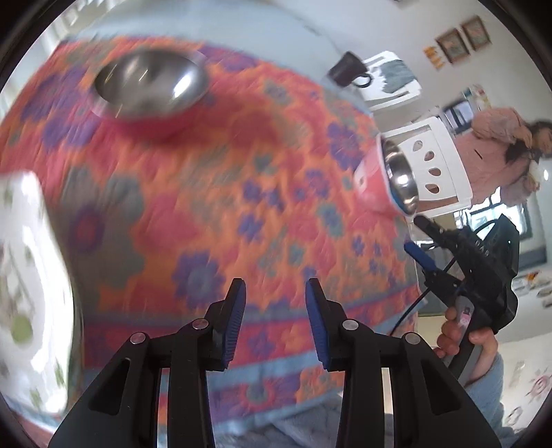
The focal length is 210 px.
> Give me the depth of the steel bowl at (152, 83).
The depth is 0.153 metres.
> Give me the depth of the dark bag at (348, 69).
The depth is 0.390 metres.
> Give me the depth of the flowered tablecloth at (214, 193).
The depth is 0.199 metres.
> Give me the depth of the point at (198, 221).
The depth is 0.185 metres.
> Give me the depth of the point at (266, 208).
The depth is 0.224 metres.
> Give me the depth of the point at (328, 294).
The depth is 0.236 metres.
